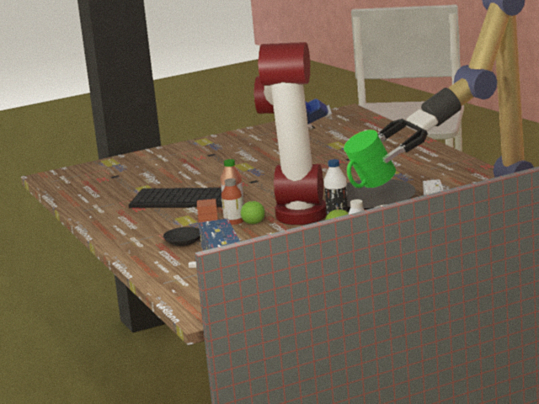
1. Give me the range from the camera to the bowl at (182, 236). [feet] Leave out the unit.
12.4
2. How far back from the lens is the bottle at (335, 188) in feet? Leave out the unit.
12.2
3. Depth reading at the spot at pixel (222, 149) in feet? Leave out the unit.
14.7
4. Calculate the distance from the spot at pixel (317, 175) to the bowl at (182, 236). [feet] Leave out the unit.
1.3
5. i need the depth for the keyboard at (175, 197)
[feet] Leave out the unit.
13.2
6. How far away does the mug at (368, 160) sit from the point where this was shot in feet? Leave out the unit.
11.1
7. Distance, the spot at pixel (222, 149) to the bottle at (335, 188) in feet? Leave out the unit.
2.7
8. The spot at pixel (260, 101) — depth in feet? Leave out the unit.
13.1
